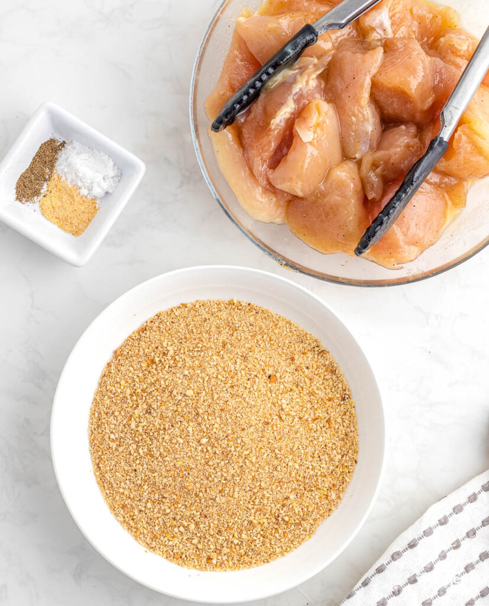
The breadcrumb mixture width? (Unit: meters) No need to be exact. -> 0.17
Which is more close to camera, the raw chicken breast piece at pixel <278, 117> or the white shallow bowl at pixel <80, 454>? -> raw chicken breast piece
To pick up the white shallow bowl at pixel <80, 454>, how wide is it across? (Unit: meters) No need to be exact. -> 0.22
The ground black pepper pile at pixel <38, 171>, length end to end? (Unit: meters) No need to be exact. -> 0.05
Compute the real length of the raw chicken breast piece at pixel <278, 117>. (Unit: meters) No need to be exact. -> 0.07
